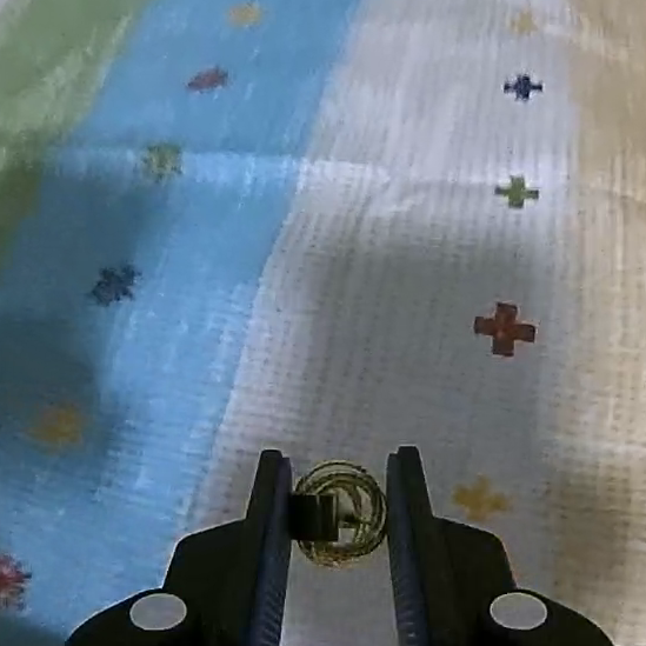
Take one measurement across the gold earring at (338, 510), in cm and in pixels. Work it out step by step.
Physical size ≈ 1.7 cm
Opposite edges: (338, 461), (338, 565)
Apparent size = 565 − 461 = 104 px
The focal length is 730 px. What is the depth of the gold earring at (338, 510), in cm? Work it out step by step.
Distance from the camera = focal length × physical size ÷ apparent size = 730 × 1.7 ÷ 104 = 11.9 cm
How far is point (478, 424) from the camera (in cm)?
21.7
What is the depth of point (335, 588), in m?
0.194
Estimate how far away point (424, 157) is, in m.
0.277
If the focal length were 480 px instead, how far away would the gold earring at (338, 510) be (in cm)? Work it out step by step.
Distance from the camera = focal length × physical size ÷ apparent size = 480 × 1.7 ÷ 104 = 7.8 cm
